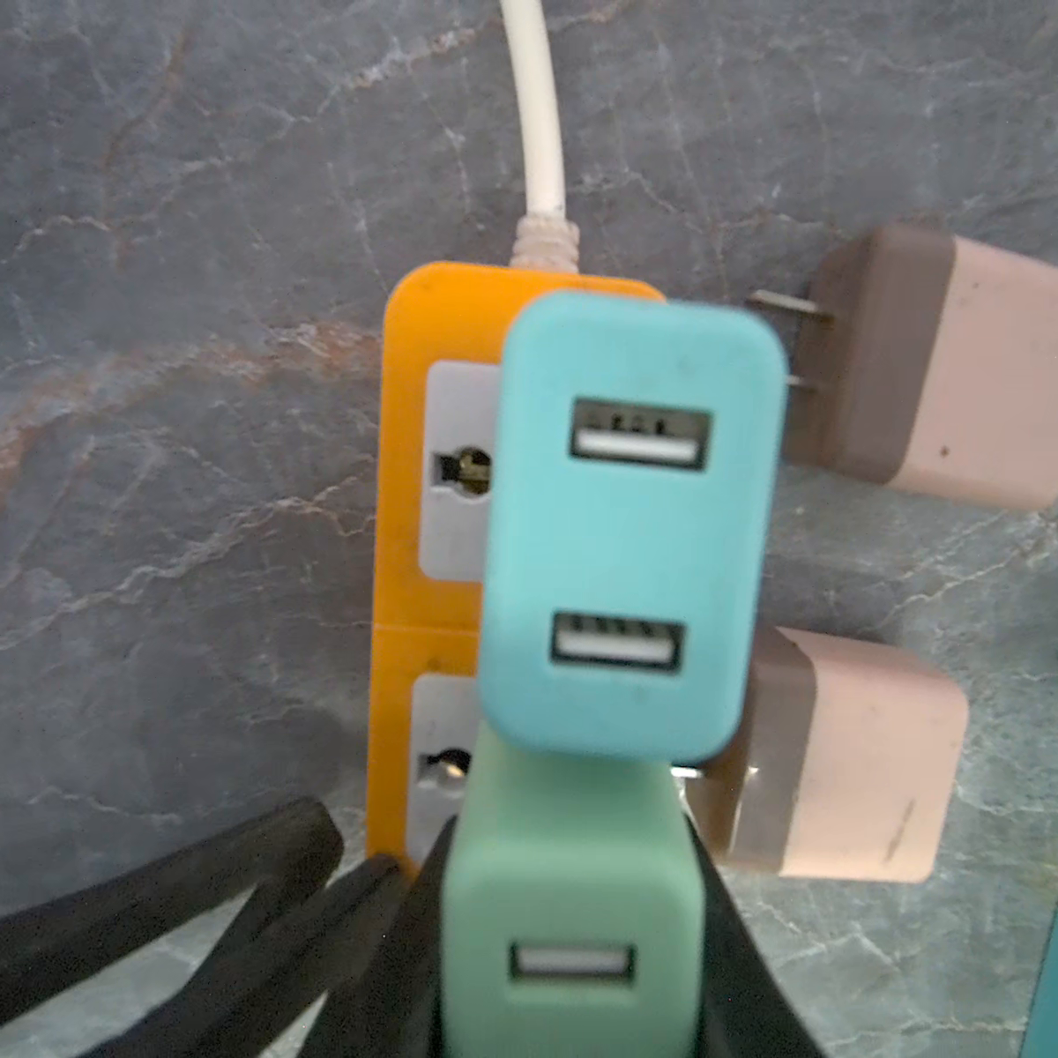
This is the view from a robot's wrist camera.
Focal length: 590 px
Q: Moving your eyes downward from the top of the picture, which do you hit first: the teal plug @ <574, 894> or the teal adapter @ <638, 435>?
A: the teal adapter
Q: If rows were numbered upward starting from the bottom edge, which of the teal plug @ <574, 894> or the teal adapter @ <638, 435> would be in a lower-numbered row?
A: the teal plug
